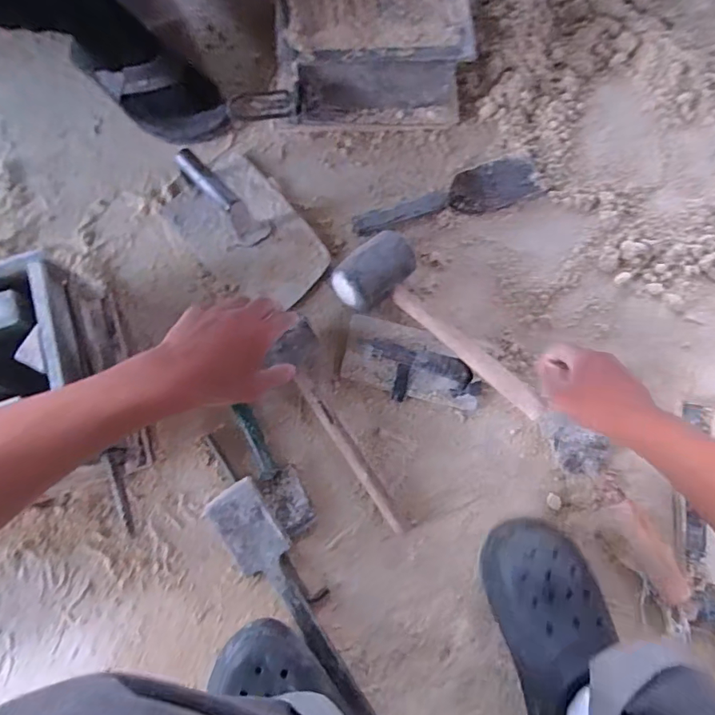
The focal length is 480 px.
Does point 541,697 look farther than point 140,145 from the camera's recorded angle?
No

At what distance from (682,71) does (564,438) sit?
57.4 centimetres

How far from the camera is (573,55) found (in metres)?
0.717

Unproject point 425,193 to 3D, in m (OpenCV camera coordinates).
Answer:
(0.093, -0.227, 0.658)

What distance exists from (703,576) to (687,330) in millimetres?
303

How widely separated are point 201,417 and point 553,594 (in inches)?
17.14

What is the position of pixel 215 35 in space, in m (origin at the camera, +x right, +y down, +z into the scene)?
(-0.226, -0.513, 0.759)

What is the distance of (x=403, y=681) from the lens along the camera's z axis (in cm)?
52.3

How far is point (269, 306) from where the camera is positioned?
45.6 centimetres

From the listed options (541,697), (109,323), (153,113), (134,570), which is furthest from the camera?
(153,113)

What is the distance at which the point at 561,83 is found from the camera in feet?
2.320

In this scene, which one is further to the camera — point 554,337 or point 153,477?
point 554,337

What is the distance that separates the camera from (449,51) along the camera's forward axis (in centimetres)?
57.4

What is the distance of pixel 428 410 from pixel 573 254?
29.6 centimetres

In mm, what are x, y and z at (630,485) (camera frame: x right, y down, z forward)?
(341, 160, 593)

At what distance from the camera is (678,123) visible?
2.296ft

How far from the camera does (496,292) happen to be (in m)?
0.643

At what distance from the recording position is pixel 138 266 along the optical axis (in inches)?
25.38

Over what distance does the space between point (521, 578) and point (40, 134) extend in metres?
0.865

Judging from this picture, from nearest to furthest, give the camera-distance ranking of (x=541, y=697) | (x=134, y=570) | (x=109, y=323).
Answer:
(x=541, y=697) < (x=134, y=570) < (x=109, y=323)

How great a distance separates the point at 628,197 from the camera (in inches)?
26.50

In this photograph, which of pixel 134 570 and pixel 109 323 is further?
pixel 109 323

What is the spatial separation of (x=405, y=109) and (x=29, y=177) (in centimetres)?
55.1
